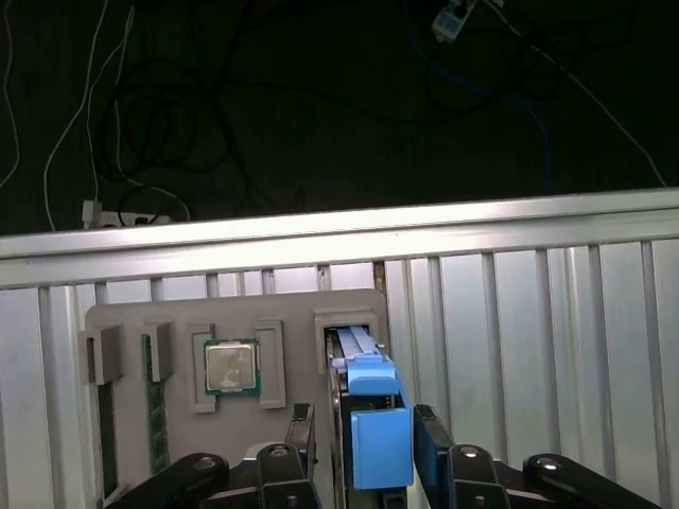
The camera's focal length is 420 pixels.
true width of the processor chip seen at (231, 370): 3.4 cm
